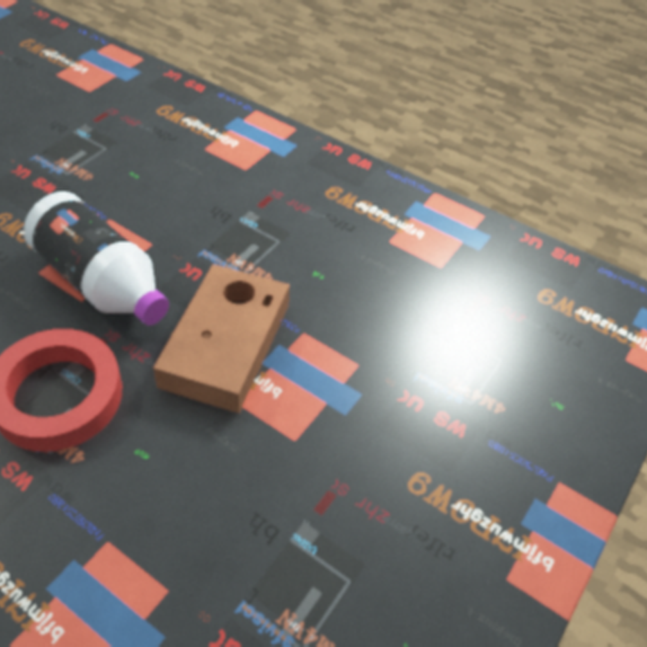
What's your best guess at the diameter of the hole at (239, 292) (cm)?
3.1 cm
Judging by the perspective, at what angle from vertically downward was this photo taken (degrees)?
40°
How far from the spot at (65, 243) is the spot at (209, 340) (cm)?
16.7 cm
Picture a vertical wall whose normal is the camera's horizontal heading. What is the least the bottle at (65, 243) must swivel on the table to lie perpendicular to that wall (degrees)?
51°
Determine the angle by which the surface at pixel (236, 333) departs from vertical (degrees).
90°
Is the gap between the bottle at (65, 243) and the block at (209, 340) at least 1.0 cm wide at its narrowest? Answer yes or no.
yes
